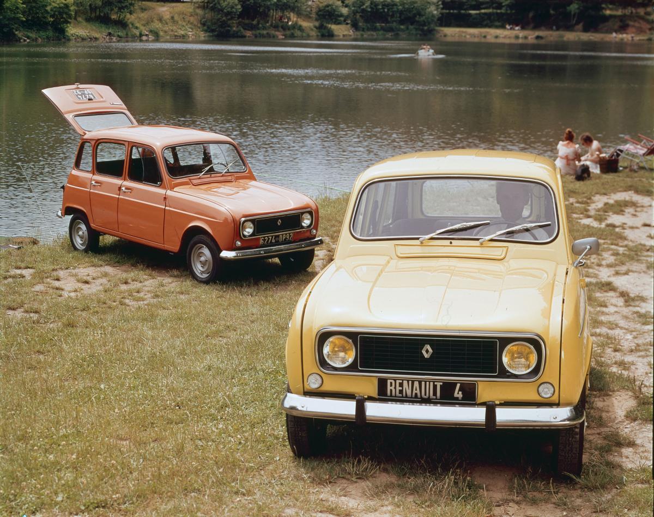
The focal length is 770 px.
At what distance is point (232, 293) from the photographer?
9.72 metres

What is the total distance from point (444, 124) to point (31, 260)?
26112 mm

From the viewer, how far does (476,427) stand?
442 cm

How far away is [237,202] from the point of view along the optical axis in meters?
10.1

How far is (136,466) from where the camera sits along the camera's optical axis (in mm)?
4875

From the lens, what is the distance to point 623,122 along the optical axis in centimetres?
3556

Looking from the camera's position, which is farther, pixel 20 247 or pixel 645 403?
pixel 20 247

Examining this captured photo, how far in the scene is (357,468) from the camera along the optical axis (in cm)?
490

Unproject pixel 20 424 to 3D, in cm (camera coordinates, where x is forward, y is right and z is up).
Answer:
(546, -218, -118)

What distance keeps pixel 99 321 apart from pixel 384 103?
3553 centimetres

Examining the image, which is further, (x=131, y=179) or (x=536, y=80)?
(x=536, y=80)

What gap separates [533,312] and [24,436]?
352 cm

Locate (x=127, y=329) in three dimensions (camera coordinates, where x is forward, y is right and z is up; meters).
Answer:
(8.00, -2.08, -0.74)

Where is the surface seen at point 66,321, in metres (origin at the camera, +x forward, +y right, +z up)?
(8.23, -2.79, -0.67)

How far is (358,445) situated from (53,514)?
2030mm

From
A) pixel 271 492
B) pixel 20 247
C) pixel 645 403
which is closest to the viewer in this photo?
pixel 271 492

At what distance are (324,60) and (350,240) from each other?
69.5 m

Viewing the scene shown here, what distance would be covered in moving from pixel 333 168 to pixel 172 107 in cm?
1588

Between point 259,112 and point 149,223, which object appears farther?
point 259,112

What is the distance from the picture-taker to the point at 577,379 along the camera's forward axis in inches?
179

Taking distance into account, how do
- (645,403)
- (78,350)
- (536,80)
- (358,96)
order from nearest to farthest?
(645,403), (78,350), (358,96), (536,80)

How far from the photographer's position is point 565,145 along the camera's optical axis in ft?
62.7

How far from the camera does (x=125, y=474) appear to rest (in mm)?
4793
